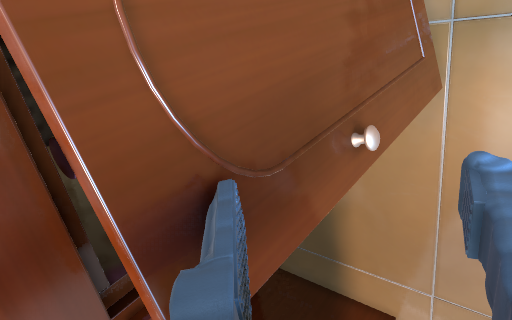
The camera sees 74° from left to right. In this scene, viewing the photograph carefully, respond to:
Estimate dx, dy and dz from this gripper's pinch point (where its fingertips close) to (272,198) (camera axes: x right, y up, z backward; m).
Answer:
(0.020, -0.001, -0.036)

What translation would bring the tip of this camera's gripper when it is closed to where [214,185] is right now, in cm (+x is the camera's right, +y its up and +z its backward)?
(-1.6, 1.1, -0.1)

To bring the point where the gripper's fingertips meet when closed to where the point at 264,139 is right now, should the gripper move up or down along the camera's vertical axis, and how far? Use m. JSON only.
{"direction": "up", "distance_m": 0.041}

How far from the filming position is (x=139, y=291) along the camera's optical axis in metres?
0.177

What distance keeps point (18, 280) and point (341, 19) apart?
0.325 m

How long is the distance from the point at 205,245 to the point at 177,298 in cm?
4.4

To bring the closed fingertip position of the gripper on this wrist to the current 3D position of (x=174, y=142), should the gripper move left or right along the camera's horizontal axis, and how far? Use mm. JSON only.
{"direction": "left", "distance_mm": 36}

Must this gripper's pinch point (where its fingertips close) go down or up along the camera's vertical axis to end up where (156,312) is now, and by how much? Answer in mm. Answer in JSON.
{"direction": "down", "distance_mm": 52}

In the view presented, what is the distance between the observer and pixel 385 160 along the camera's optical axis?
71.6 centimetres

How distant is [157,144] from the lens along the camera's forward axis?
0.585 ft

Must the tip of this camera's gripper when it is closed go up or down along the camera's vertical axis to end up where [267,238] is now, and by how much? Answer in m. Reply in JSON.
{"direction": "down", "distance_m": 0.028}

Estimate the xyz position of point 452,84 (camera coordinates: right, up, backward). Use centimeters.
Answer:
(33.5, 12.9, -57.8)

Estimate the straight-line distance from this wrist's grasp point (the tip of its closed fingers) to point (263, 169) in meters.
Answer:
0.039

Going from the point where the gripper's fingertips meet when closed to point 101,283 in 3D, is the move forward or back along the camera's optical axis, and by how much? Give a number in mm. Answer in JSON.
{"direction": "forward", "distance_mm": 39}

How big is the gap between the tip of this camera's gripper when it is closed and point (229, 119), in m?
0.054

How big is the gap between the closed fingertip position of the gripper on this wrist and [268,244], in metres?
0.047

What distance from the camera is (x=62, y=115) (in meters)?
0.147

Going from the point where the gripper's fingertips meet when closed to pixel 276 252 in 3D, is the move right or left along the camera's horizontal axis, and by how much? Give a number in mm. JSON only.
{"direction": "right", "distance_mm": 23}

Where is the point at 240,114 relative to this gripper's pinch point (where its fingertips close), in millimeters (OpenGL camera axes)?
(-1, 56, -21)

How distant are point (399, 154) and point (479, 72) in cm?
20.6
